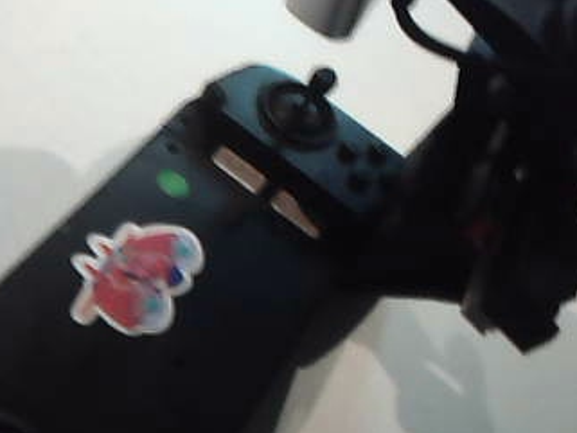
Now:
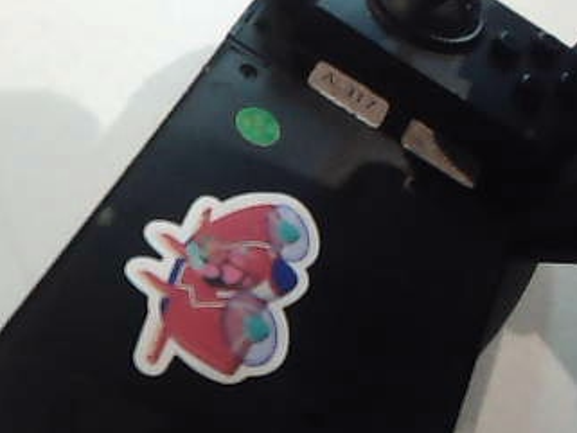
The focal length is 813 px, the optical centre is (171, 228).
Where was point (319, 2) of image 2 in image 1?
[223, 109]
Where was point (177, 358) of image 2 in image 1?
[98, 316]
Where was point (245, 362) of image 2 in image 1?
[142, 324]
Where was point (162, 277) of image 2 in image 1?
[95, 268]
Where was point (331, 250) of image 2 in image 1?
[211, 266]
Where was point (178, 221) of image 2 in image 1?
[110, 236]
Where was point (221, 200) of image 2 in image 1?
[141, 227]
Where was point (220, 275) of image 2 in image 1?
[132, 271]
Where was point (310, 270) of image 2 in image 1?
[194, 276]
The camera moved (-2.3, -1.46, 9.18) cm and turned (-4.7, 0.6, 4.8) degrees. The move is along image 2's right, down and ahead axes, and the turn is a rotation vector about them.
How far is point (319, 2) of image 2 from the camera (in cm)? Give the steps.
In image 1: (223, 109)
Lens distortion: small
Without the rotation = (223, 109) rotated by (4.7, -0.6, -4.8) degrees = (202, 36)
Shift in x = 202 − 319 = -117 px
Pixels from centre = 202 − 171 = 31 px
Depth = (focal length × move right − pixels from centre × move ahead) / shift = (813 × (-2.3) − 31 × 9.18) / (-117) = (-1869.9 − 284.58) / (-117) = -2154.48 / (-117) = 18.4 cm
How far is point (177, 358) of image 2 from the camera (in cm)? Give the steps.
In image 1: (98, 316)
Lens distortion: small
Without the rotation = (98, 316) rotated by (4.7, -0.6, -4.8) degrees = (95, 255)
Shift in y = 255 − 358 = -103 px
Pixels from centre = 255 − 228 = 27 px
Depth = (focal length × move down − pixels from centre × move ahead) / shift = (813 × (-1.46) − 27 × 9.18) / (-103) = (-1186.98 − 247.86) / (-103) = -1434.84 / (-103) = 13.9 cm
